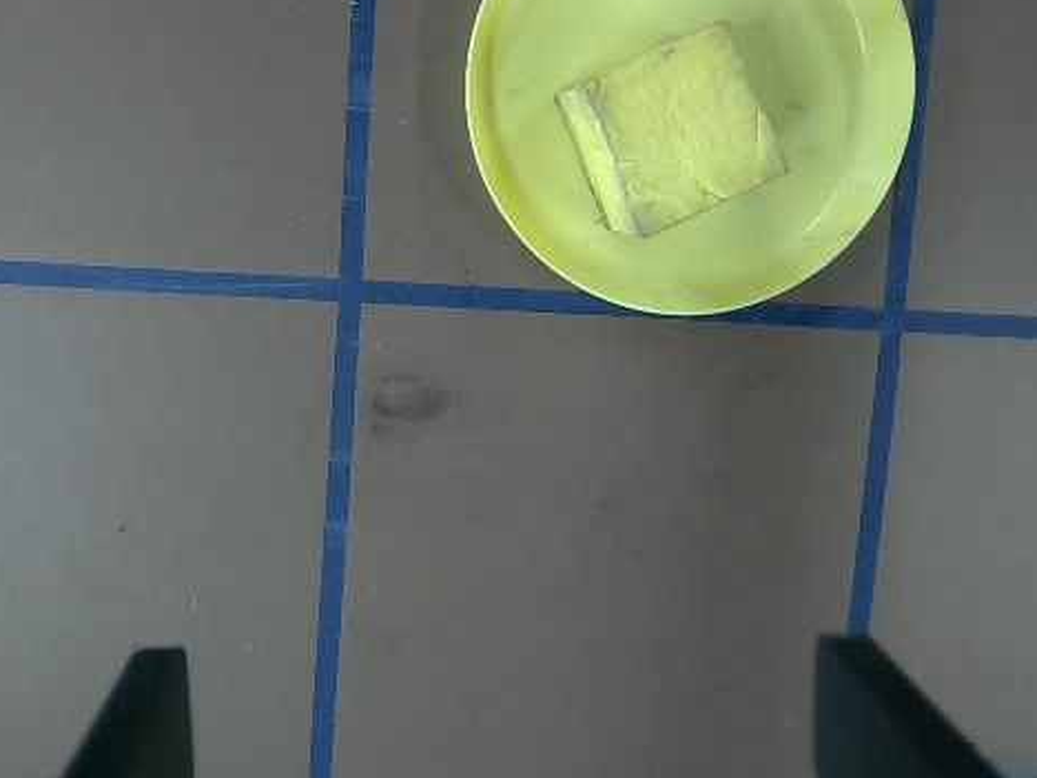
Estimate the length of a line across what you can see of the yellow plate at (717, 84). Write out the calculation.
Physical span ≈ 18.6 cm
Edge pixels: (466, 84), (911, 84)
Span in pixels = 911 - 466 = 445 px
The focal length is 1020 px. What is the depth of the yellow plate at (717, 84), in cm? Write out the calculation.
Distance from the camera = focal length × physical span / span in pixels = 1020 × 18.6 / 445 = 42.6 cm
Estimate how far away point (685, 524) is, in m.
0.459
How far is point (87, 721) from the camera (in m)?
0.457
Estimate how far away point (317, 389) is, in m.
0.445
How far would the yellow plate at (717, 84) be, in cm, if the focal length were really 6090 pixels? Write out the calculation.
Distance from the camera = focal length × physical span / span in pixels = 6090 × 18.6 / 445 = 254.5 cm
